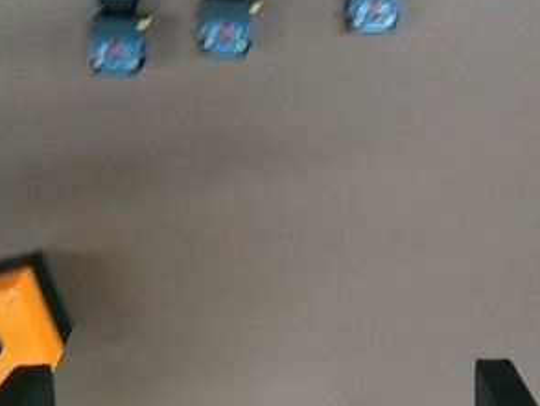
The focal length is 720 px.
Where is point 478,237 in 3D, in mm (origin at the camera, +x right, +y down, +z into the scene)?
(172, 27, 586)

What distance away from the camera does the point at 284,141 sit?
55.3cm

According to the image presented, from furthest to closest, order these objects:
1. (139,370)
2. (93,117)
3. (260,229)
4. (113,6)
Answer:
(139,370) → (260,229) → (93,117) → (113,6)

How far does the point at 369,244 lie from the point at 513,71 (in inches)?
7.09

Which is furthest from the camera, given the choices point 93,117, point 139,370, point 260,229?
point 139,370

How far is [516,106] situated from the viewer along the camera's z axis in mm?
541

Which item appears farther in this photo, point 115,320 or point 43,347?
point 115,320

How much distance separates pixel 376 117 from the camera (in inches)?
21.47

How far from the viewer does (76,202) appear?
1.882 ft

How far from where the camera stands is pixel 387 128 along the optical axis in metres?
0.549

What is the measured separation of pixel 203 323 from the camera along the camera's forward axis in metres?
0.619

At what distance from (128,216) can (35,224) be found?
7.3cm

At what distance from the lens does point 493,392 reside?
140 mm

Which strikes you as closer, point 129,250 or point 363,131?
point 363,131

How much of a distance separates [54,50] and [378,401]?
404 mm

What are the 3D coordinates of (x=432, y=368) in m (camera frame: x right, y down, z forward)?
(0.143, 0.143, 0.638)

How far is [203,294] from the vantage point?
1.993 ft

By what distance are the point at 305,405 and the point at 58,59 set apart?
361 millimetres

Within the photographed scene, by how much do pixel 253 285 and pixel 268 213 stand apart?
6.6 centimetres

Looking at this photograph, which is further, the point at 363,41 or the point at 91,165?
the point at 91,165

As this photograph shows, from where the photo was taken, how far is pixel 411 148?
55.6 centimetres

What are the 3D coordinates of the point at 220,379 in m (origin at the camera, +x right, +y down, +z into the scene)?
(-0.042, 0.150, 0.641)

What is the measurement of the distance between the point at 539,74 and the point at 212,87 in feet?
0.822
